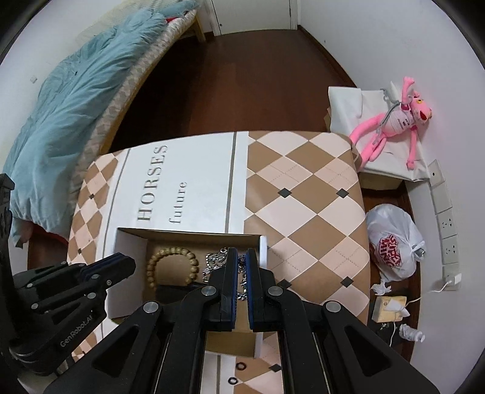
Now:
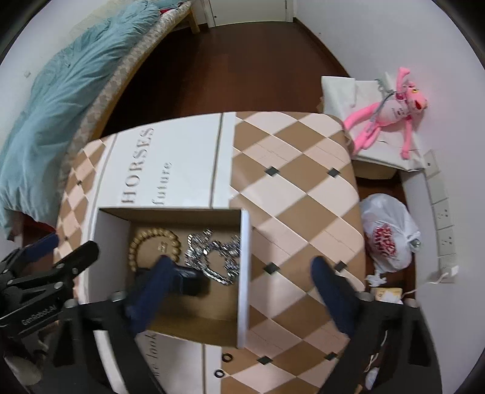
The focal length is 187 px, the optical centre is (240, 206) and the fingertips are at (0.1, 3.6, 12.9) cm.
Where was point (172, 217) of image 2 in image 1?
[190, 237]
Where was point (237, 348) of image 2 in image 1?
[253, 358]
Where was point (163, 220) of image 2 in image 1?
[180, 239]
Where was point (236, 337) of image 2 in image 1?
[254, 348]
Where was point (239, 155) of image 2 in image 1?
[252, 176]
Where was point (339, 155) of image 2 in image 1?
[347, 175]
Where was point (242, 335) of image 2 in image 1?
[259, 347]
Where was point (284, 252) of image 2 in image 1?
[295, 270]
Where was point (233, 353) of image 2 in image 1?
[246, 362]
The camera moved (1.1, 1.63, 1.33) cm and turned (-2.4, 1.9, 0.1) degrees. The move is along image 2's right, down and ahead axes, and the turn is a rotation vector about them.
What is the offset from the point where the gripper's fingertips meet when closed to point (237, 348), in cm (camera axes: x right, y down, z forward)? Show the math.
In image 1: (253, 358)
Lens distortion: too large to triangulate
Estimated depth ≈ 12.0 cm
Right of the camera ≈ -0.3 cm
Down from the camera ≈ 11.6 cm
From the fingertips = (right, down, depth) - fingertips = (-0.3, 11.6, 12.0) - (0.1, 3.6, 12.9) = (-0.4, 8.0, -0.9) cm
If I closed now, would that point be between the fingertips? no
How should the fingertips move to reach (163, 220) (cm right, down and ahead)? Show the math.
In image 1: (180, 239)
Lens distortion: too large to triangulate
Estimated depth ≈ 21.2 cm
Right of the camera ≈ -9.3 cm
Down from the camera ≈ 1.7 cm
From the fingertips = (right, down, depth) - fingertips = (-9.3, 1.7, 21.2) - (0.1, 3.6, 12.9) = (-9.4, -1.9, 8.3) cm
If I closed now, would that point be between the fingertips? no
